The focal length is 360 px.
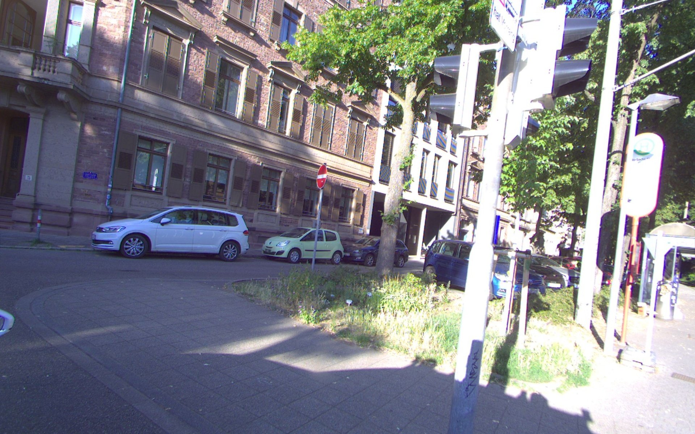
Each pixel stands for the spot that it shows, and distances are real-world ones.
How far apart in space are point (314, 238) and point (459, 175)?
1827cm

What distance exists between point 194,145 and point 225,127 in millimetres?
1595

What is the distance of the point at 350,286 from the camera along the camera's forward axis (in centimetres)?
730

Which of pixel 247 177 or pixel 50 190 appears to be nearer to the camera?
pixel 50 190

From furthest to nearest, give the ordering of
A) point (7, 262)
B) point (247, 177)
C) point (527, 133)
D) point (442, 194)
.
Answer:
point (442, 194), point (247, 177), point (7, 262), point (527, 133)

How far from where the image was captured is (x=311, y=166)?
19.0 m

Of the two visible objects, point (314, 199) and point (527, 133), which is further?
point (314, 199)

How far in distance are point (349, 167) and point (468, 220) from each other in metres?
15.9

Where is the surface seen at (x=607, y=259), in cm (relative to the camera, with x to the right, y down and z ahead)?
(725, 89, 1002)

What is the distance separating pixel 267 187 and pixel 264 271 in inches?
319

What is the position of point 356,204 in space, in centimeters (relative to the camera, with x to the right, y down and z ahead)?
(42, -127, 2169)

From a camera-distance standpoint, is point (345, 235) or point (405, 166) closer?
point (405, 166)

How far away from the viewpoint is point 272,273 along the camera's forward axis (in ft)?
34.7

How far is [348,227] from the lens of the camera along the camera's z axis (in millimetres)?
21428

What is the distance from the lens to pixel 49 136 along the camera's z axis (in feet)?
39.6

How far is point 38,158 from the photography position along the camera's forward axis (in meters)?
12.0

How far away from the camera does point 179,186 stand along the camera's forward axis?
562 inches

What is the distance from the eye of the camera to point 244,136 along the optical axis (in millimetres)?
16185

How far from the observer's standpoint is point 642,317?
430 inches

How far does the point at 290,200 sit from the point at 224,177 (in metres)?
3.34

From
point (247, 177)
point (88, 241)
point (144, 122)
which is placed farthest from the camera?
point (247, 177)

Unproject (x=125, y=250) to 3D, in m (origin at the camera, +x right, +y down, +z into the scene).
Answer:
(-6.13, 0.64, 9.78)

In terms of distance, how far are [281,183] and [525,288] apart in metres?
14.2
